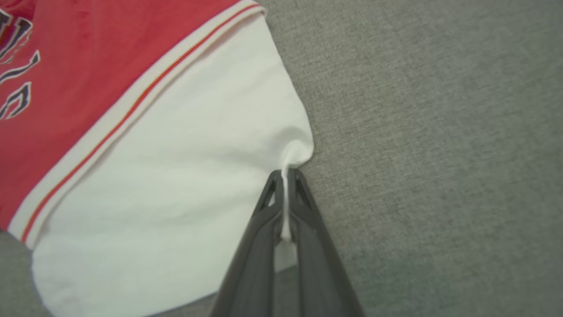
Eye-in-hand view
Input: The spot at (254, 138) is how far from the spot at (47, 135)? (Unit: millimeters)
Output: Around 111 millimeters, point to point.
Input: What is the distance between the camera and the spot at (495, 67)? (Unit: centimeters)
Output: Depth: 9.6 centimeters.
